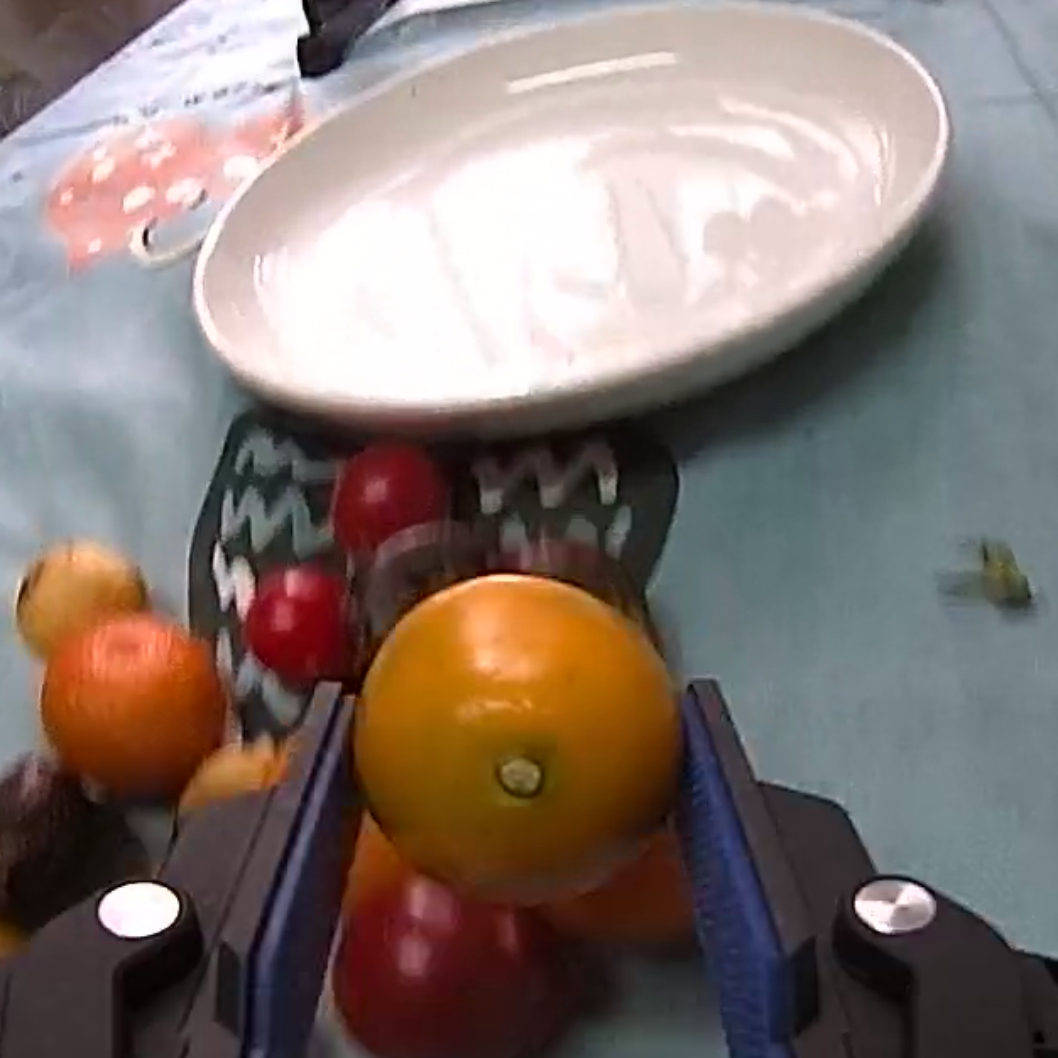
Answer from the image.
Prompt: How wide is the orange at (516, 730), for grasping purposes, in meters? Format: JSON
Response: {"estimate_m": 0.034}

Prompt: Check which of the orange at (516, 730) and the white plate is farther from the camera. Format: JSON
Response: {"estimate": "white plate"}

